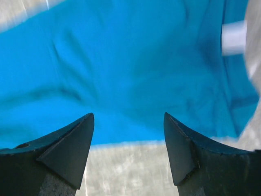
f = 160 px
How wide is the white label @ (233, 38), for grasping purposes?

2.7 centimeters

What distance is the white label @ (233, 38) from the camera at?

18.6 centimeters

